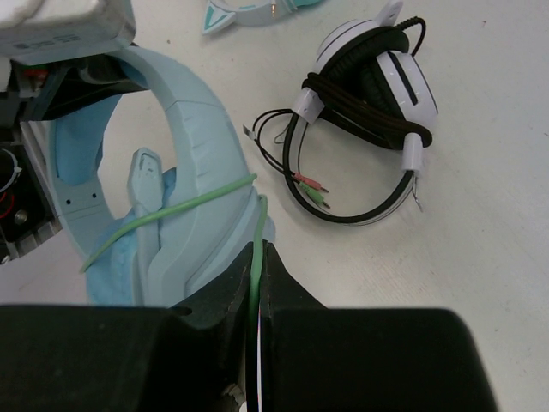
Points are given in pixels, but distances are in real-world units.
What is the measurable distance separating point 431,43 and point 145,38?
39.1 cm

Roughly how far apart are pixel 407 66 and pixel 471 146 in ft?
0.424

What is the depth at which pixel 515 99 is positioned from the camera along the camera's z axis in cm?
36.7

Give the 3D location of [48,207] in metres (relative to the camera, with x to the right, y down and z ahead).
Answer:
(-0.307, -0.005, 0.451)

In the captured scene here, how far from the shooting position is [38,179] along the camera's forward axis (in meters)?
0.464

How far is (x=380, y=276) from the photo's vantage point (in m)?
0.356

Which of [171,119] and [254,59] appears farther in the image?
[254,59]

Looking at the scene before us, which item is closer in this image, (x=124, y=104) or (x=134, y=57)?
(x=134, y=57)

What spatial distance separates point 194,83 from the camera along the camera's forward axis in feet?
0.565

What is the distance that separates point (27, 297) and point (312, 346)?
52.7 cm

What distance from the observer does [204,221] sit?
6.56 inches

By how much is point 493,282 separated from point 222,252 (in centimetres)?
29.8

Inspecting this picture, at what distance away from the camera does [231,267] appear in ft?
0.356

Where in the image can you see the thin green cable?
(197, 202)

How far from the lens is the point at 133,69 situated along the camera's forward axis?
18.7 centimetres

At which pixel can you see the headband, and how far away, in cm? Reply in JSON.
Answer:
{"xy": [193, 129], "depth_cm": 16.4}

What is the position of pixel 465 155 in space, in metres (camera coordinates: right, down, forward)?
(0.209, -0.061, 0.365)

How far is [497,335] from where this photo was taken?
12.73 inches

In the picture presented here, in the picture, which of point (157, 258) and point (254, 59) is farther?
point (254, 59)
